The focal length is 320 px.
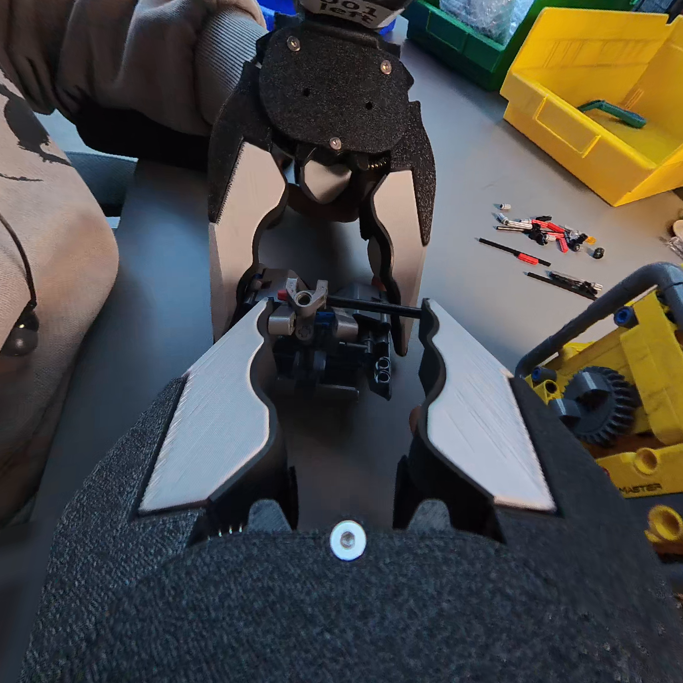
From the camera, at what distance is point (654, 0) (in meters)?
3.195

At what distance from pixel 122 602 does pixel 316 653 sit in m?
0.028

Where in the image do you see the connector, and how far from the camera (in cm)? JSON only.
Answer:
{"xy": [305, 301], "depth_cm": 13.4}

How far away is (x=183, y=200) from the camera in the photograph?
0.252 metres

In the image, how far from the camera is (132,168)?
299 millimetres

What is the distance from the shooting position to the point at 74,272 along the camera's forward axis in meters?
0.172

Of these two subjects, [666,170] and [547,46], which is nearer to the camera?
[666,170]

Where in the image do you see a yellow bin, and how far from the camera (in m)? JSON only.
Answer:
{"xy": [566, 136], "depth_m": 0.332}

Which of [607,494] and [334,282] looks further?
[334,282]

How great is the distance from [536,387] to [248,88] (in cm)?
19.3

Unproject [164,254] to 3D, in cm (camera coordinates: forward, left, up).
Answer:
(22.4, 12.2, 6.1)

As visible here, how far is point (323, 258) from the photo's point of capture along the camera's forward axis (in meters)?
0.241

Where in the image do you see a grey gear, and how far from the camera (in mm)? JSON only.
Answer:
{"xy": [602, 412], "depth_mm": 110}

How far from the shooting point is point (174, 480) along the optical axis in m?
0.066

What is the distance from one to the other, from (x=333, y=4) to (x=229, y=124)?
0.209 feet

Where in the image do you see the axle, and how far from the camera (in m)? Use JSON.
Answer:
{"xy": [375, 307], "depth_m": 0.143}

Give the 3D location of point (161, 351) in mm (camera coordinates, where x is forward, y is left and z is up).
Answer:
(189, 104, -5)

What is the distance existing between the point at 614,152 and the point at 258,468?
1.389 ft

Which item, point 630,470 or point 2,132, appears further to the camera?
point 2,132

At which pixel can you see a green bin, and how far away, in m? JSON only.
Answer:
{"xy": [458, 40], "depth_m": 0.423}

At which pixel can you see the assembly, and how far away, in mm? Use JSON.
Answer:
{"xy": [329, 364], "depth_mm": 154}

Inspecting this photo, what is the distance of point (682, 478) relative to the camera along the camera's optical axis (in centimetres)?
8.2

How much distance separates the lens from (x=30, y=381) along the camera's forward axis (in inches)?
5.86
